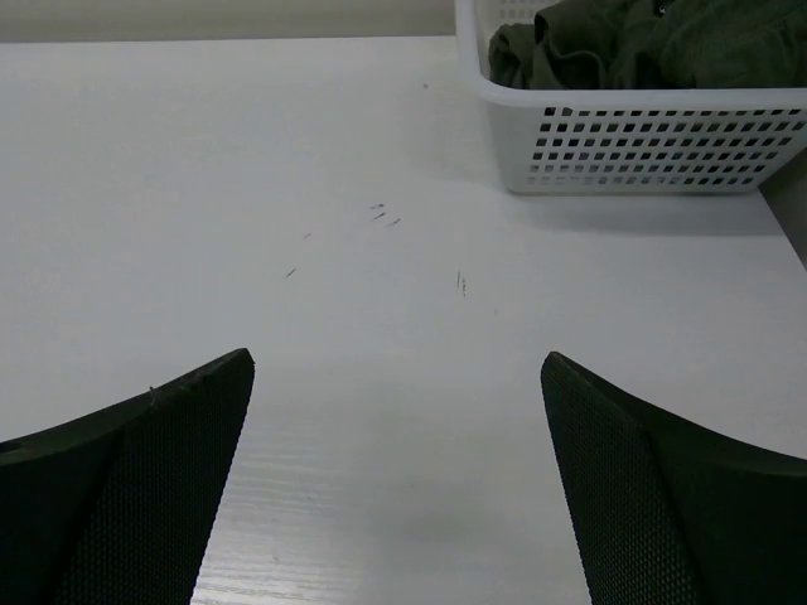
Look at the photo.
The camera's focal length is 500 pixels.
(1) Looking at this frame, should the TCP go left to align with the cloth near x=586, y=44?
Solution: nope
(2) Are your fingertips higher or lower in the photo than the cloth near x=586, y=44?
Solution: lower
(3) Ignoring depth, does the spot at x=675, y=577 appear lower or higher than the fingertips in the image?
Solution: lower
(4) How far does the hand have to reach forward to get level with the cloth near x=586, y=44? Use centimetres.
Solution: 28.8
